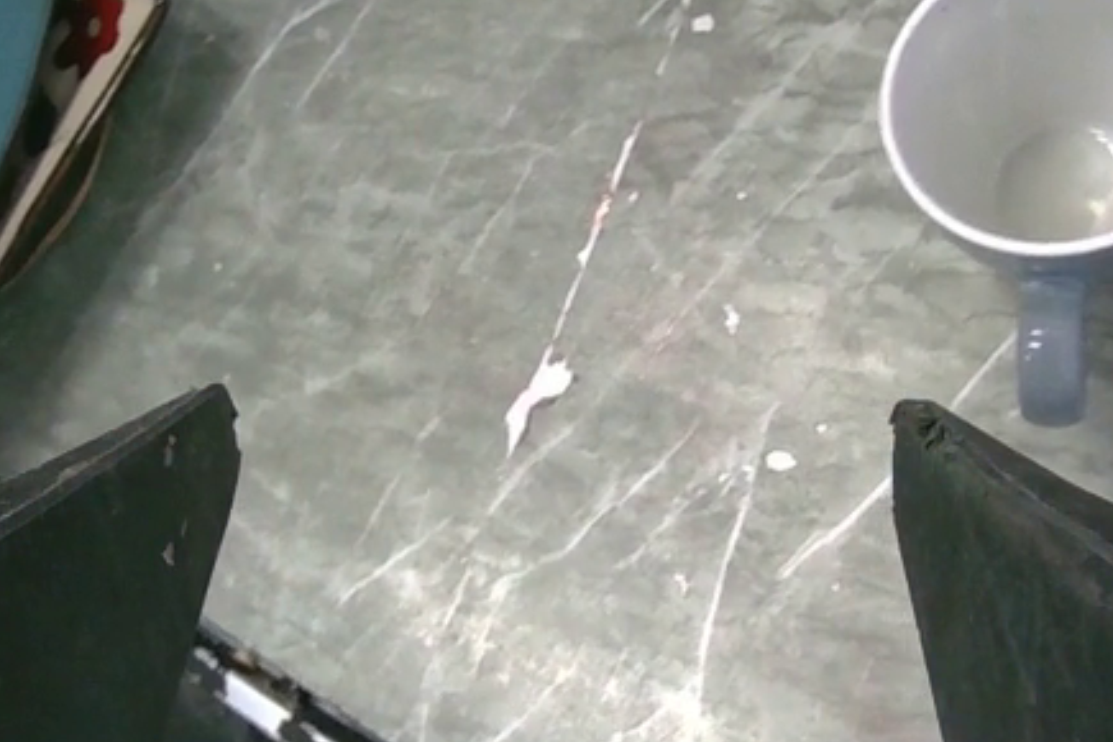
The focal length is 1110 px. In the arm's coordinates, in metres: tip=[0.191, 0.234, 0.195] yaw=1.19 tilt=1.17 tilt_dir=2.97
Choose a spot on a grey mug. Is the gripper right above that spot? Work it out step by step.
Grey mug: pixel (1060, 93)
Where the gripper would land: (875, 492)
Error right in the picture ≈ 0.060 m
Error up in the picture ≈ 0.098 m
Picture right, in the arm's axes = (cos(yaw), sin(yaw)) = (cos(1.19), sin(1.19)) = (0.372, 0.928)
Picture up, in the arm's axes = (-sin(yaw), cos(yaw)) = (-0.928, 0.372)
Move = error right * picture right + error up * picture up = 0.060 * (0.372, 0.928) + 0.098 * (-0.928, 0.372) = (-0.069, 0.092) m
New position = tip + move = (0.191, 0.234) + (-0.069, 0.092) = (0.122, 0.326) m
Distance to move = sqrt((-0.069)^2 + 0.092^2) = 0.115 m
Lined up (within 0.02 m)? 0.115 >= 0.02, so no
